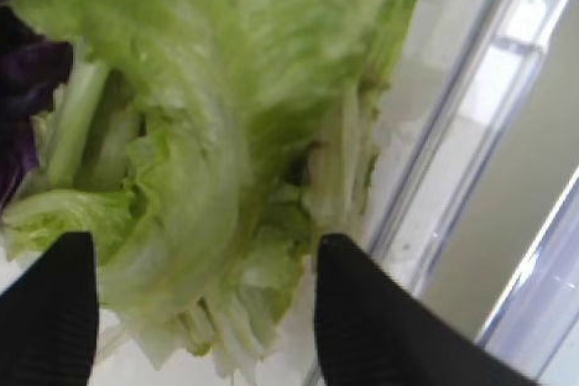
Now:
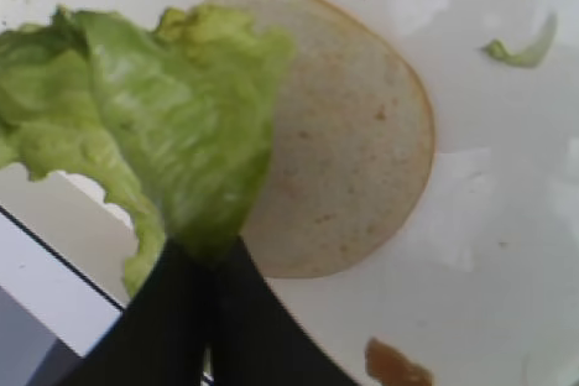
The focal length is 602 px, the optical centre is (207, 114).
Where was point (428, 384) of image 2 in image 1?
out of view
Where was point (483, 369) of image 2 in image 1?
out of view
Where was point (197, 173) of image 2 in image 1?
moved
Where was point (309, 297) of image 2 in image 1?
out of view
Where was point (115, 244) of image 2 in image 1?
out of view
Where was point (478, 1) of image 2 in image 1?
out of view
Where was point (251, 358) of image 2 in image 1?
on the gripper
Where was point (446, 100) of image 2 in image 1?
out of view
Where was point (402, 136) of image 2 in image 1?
out of view
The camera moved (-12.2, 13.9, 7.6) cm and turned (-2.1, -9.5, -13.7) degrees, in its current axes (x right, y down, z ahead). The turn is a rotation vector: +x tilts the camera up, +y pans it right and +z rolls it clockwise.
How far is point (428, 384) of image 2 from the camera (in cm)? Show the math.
Match in image 1: out of view, so can't triangulate
Depth ≈ 19.5 cm
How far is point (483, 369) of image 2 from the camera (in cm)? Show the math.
Match in image 1: out of view, so can't triangulate
Depth ≈ 18.7 cm
